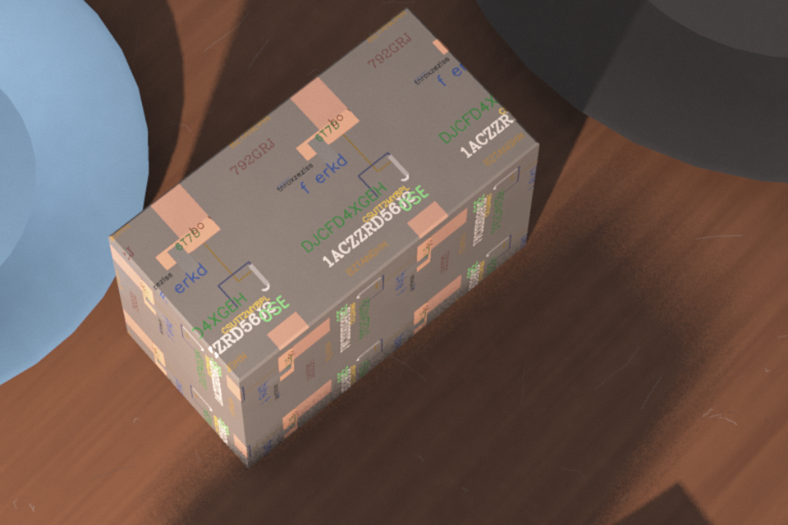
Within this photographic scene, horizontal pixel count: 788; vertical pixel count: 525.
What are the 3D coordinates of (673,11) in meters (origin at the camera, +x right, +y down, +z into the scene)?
(0.096, -0.086, 1.015)

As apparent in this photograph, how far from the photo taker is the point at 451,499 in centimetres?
95.3

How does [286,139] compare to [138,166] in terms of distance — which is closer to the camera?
[286,139]

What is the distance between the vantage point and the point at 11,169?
0.990 metres

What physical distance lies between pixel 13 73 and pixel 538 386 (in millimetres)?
207

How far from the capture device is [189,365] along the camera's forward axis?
0.923m

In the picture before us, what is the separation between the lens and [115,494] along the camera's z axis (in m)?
0.953

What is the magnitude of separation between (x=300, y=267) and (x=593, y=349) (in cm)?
12.7

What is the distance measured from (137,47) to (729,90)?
201 millimetres

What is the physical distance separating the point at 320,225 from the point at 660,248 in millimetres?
143

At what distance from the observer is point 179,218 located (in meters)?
0.897

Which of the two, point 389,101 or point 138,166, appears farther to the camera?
point 138,166

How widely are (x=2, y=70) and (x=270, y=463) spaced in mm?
165

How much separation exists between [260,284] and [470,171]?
7.3 cm

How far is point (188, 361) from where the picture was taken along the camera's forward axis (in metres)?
0.920

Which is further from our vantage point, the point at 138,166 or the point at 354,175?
the point at 138,166

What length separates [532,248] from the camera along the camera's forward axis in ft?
3.234

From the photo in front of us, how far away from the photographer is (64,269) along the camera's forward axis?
3.173 ft

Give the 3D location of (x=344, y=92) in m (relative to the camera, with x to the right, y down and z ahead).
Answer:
(-0.015, -0.052, 0.914)

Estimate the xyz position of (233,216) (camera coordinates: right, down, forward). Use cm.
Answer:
(-4.9, -1.4, 89.8)

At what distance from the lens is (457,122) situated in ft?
2.987
